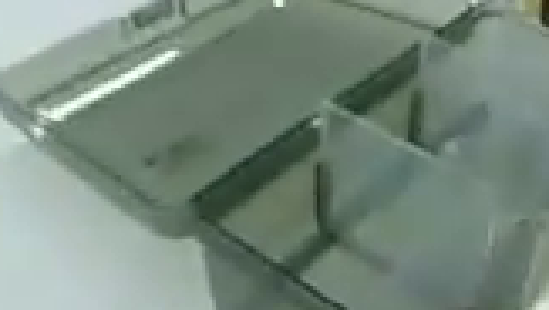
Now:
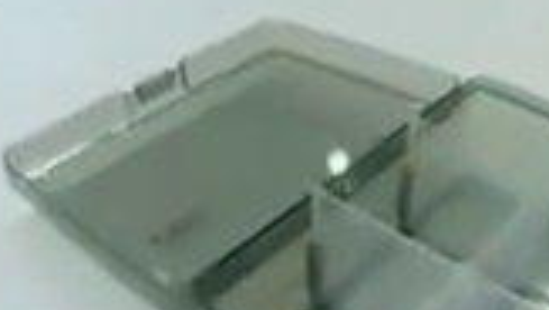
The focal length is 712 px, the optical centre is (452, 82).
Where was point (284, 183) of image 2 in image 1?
[288, 105]
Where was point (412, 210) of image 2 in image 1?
[424, 133]
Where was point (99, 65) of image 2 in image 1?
[94, 1]
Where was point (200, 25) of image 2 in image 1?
out of view
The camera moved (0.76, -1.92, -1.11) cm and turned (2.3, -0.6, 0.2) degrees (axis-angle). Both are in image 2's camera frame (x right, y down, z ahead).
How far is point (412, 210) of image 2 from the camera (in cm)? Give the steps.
Same point in image 1: (424, 133)
Lens distortion: small
Without the rotation = (424, 133) rotated by (-2.3, 0.6, -0.2) degrees = (432, 162)
Shift in y = 162 - 210 = -48 px
Pixels from centre = 162 - 82 = 80 px
Depth = (focal length * move down - pixels from centre * move ahead) / shift = (712 * (-1.92) - 80 * (-1.11)) / (-48) = (-1367.04 - (-88.8)) / (-48) = -1278.24 / (-48) = 26.6 cm
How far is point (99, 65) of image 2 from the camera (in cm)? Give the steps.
Same point in image 1: (94, 1)
Lens distortion: too large to triangulate
Depth ~ 35.4 cm
